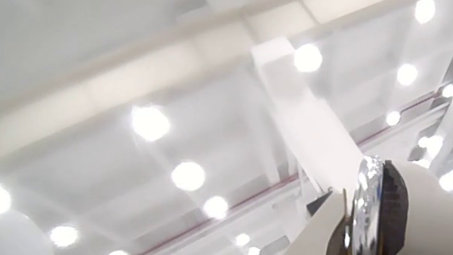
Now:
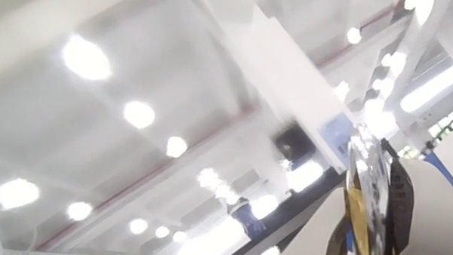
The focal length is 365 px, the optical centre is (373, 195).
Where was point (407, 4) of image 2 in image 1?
[445, 93]
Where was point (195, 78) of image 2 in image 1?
[244, 147]
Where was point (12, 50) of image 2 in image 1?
[87, 108]
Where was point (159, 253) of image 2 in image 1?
out of view
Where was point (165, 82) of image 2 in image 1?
[217, 148]
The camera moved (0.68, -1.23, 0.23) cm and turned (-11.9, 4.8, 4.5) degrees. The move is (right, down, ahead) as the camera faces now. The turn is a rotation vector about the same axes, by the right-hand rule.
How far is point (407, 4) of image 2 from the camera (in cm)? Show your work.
Same point in image 1: (445, 93)
Lens distortion: small
With the camera's turn undone = (445, 93) rotated by (11.9, -4.8, -4.5) degrees = (407, 2)
Shift in y = 2 - 4 = -2 px, too small to triangulate
Depth ~ 475.5 cm
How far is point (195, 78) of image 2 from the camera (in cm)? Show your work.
Same point in image 1: (244, 147)
Lens distortion: small
With the camera's turn undone = (244, 147) rotated by (11.9, -4.8, -4.5) degrees = (194, 76)
Shift in y = 76 - 78 = -2 px, too small to triangulate
Depth ~ 362.6 cm
